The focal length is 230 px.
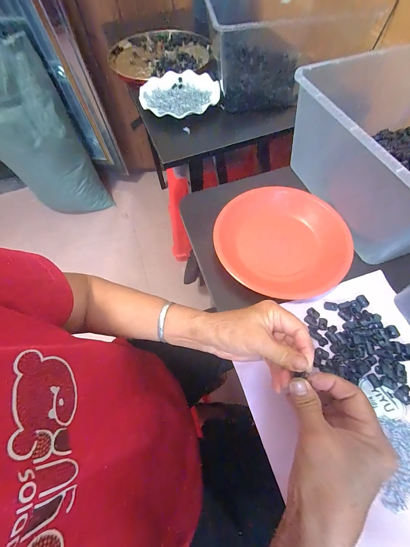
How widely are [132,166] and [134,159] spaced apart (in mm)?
44

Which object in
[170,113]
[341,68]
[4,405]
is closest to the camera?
[4,405]

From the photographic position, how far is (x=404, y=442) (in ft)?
0.788

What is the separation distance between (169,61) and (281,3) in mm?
316

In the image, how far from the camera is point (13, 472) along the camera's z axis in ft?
0.449

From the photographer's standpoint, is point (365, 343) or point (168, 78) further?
point (168, 78)

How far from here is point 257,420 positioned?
0.836ft

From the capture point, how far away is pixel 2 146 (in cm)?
96.9

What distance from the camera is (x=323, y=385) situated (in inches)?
8.61

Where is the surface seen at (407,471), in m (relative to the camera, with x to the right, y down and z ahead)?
(0.204, 0.199, 0.230)

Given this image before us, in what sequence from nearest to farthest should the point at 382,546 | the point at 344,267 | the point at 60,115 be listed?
the point at 382,546 → the point at 344,267 → the point at 60,115

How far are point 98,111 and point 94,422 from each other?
1.464 meters

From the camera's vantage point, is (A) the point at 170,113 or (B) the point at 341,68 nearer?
(B) the point at 341,68

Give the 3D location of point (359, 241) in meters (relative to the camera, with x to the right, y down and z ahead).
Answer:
(0.238, -0.049, 0.353)

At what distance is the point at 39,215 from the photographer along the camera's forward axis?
4.874 feet

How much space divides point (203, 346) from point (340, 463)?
15.9 centimetres

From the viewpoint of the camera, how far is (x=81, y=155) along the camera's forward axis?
1190mm

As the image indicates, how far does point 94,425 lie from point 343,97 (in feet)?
1.936

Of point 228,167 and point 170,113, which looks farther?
point 228,167

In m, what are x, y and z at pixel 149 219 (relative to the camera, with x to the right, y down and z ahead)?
(-0.348, -0.339, 1.435)

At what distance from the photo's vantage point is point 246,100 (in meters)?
0.519

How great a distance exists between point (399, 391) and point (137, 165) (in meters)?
1.647

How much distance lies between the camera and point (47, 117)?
100.6 centimetres
